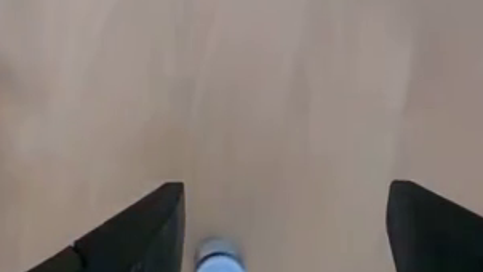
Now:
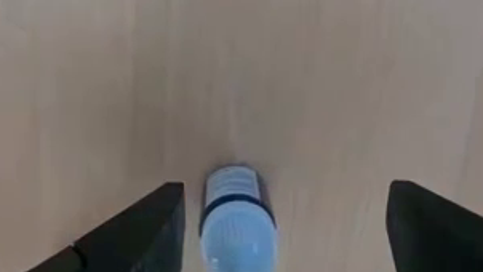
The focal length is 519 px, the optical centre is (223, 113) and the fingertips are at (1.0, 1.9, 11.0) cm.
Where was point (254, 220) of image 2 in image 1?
[231, 270]
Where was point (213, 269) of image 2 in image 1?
out of view
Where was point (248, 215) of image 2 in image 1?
[227, 266]
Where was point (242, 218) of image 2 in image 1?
[222, 268]
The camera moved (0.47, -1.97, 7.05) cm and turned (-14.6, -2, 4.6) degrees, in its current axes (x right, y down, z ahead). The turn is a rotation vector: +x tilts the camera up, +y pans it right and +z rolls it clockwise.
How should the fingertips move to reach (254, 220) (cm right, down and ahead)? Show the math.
In image 1: (231, 270)
Lens distortion: small
Corrected for the turn = (231, 270) rotated by (14.6, 2, -4.6) degrees = (255, 132)
Parallax in y = 132 - 220 = -88 px
Pixels from centre = 132 - 113 = 19 px
Depth = (focal length * move down - pixels from centre * move ahead) / parallax = (519 * (-1.97) - 19 * 7.05) / (-88) = (-1022.43 - 133.95) / (-88) = -1156.38 / (-88) = 13.1 cm
Right of the camera = (x - centre x) * depth / focal length = (254 - 223) * 13.1 / 519 = 0.8 cm
Down from the camera = (y - centre y) * depth / focal length = (220 - 113) * 13.1 / 519 = 2.7 cm
From the fingertips = (right, down, depth) - fingertips = (0.8, 2.7, 13.1) - (1.0, 1.9, 11.0) = (-0.2, 0.8, 2.1) cm
Between the fingers? no
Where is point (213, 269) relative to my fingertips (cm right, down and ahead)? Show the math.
In image 1: out of view, so can't triangulate
Depth: about 12.2 cm
Right of the camera = (x - centre x) * depth / focal length = (213 - 223) * 12.2 / 519 = -0.2 cm
Down from the camera = (y - centre y) * depth / focal length = (269 - 113) * 12.2 / 519 = 3.7 cm
From the fingertips = (right, down, depth) - fingertips = (-0.2, 3.7, 12.2) - (1.0, 1.9, 11.0) = (-1.2, 1.8, 1.2) cm
Between the fingers? no
